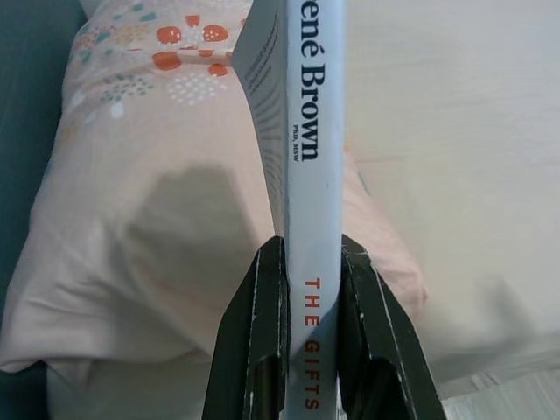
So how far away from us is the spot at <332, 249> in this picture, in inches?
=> approx. 3.0 inches
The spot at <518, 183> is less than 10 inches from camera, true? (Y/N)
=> N
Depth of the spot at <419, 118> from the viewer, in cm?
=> approx. 53.0 centimetres
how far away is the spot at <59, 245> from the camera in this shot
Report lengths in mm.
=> approx. 315 millimetres
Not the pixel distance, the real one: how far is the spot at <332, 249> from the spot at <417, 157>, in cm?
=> approx. 45.6 centimetres
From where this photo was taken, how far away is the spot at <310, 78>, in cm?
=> approx. 7.0 centimetres
